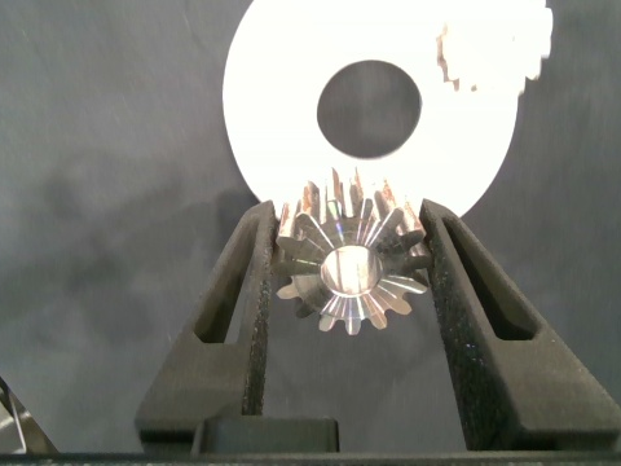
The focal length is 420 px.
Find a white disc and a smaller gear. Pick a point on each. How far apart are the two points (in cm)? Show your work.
White disc: at (305, 38), depth ≈ 19.3 cm
Smaller gear: at (351, 234), depth ≈ 10.8 cm
Gap in the image plane ≈ 9.1 cm
Depth gap = 19.3 - 10.8 = 8.5 cm
Straight-line distance = sqrt(gap in the image plane^2 + depth gap^2) = sqrt(9.1^2 + 8.5^2) = 12.5 cm
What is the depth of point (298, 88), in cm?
19.9
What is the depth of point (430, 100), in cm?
19.8
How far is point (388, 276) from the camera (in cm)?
11.2
